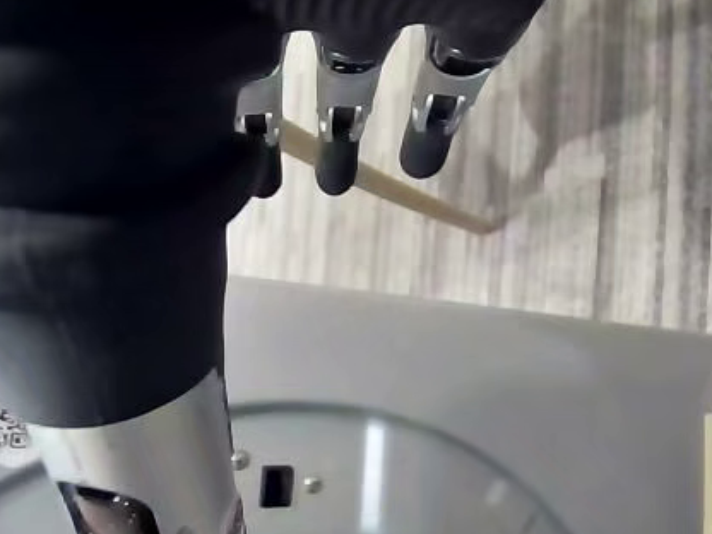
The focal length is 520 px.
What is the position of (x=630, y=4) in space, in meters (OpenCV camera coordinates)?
(0.278, -0.268, 0.601)

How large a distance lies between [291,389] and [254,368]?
0.74 inches

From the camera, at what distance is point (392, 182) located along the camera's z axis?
64.1cm

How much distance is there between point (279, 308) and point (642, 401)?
8.85 inches

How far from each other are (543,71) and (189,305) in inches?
27.78

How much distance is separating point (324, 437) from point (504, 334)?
0.108 m

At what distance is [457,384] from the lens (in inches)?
9.84

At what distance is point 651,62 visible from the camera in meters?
0.569

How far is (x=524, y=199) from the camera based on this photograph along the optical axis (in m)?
0.655

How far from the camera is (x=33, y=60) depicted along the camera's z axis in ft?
0.116

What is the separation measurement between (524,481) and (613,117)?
45.0 cm

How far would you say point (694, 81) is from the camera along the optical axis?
0.533m

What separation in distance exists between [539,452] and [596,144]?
1.390 feet

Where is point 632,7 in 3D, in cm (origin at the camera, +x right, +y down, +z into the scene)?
(27.8, -26.3, 59.8)

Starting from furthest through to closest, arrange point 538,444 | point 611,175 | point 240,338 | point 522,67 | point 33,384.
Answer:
point 522,67, point 611,175, point 538,444, point 240,338, point 33,384

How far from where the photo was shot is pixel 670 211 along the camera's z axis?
52.4 cm

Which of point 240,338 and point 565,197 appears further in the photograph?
point 565,197

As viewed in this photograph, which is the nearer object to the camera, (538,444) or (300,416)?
(300,416)

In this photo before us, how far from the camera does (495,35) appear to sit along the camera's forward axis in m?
0.086

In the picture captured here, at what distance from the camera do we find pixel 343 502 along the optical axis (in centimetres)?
22.0

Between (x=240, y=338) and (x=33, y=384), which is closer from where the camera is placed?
(x=33, y=384)

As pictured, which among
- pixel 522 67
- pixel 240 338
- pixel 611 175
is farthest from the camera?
pixel 522 67

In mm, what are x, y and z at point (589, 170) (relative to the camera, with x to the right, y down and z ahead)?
(242, -99, 596)
